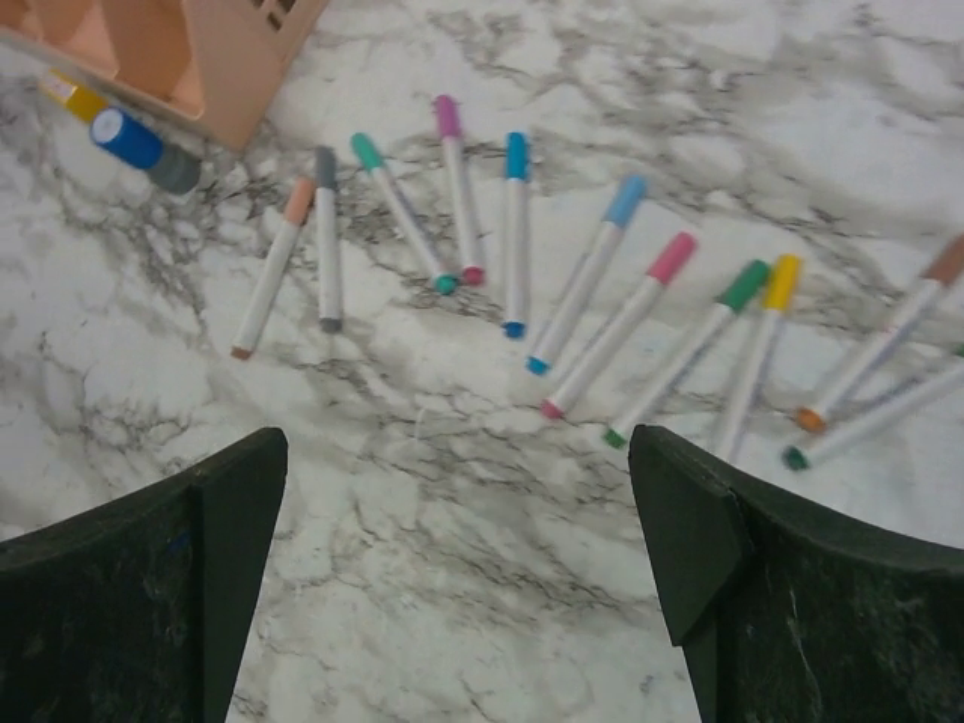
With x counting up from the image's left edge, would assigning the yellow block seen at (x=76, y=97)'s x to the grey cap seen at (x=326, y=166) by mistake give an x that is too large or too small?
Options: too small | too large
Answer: too small
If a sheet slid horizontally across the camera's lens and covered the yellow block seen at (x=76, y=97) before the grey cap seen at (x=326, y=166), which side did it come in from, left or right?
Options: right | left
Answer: left
